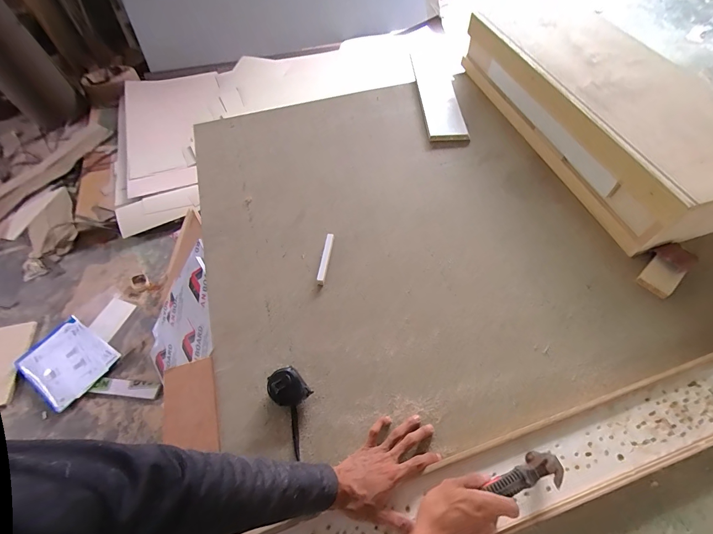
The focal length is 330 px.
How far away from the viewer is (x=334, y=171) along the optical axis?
3.150 feet

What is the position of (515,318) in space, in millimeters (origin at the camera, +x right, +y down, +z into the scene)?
(311, 102, 642)

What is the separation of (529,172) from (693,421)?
59.1 centimetres

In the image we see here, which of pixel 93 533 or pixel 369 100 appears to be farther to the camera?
pixel 369 100

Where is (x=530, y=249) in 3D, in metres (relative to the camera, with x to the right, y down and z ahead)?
(0.384, -0.038, 0.727)

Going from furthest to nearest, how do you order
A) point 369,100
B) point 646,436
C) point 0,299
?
point 0,299 → point 369,100 → point 646,436

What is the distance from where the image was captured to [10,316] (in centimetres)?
155.5

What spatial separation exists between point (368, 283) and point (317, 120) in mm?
602

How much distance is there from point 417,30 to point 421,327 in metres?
2.341

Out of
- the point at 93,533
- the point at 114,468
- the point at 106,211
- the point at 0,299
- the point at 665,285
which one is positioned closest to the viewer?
the point at 93,533

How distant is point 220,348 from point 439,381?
409 millimetres

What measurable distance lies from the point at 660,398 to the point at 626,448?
4.46 inches

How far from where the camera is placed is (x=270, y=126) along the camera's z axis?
3.287 feet

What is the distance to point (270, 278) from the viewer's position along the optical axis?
2.381 feet

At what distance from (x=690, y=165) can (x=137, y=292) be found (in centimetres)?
198.0

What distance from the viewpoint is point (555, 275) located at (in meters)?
0.690

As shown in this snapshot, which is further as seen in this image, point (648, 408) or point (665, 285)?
point (665, 285)

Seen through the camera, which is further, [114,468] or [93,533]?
[114,468]

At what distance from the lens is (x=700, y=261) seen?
0.687 m

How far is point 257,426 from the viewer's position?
56.6cm

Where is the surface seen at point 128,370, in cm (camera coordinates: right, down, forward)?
(-93.4, 42.6, 140.0)

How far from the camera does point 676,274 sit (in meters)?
0.653

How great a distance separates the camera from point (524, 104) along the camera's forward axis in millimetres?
882
